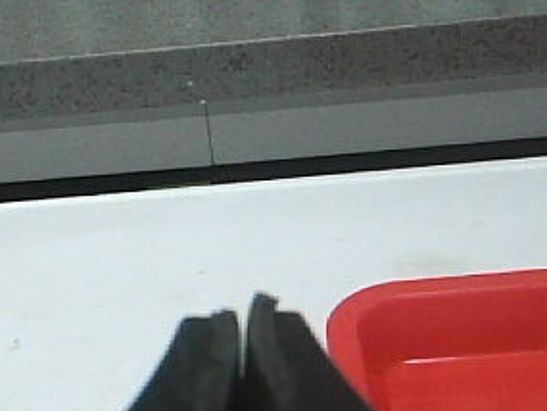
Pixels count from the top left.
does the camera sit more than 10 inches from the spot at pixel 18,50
yes
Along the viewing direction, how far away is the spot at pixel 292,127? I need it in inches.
24.1 inches
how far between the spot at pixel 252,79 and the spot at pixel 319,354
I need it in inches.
19.8 inches
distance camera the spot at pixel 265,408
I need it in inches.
3.7 inches
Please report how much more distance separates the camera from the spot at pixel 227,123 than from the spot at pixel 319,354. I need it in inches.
20.0 inches
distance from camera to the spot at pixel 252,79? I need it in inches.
23.4 inches
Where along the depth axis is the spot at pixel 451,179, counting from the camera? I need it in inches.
24.0 inches
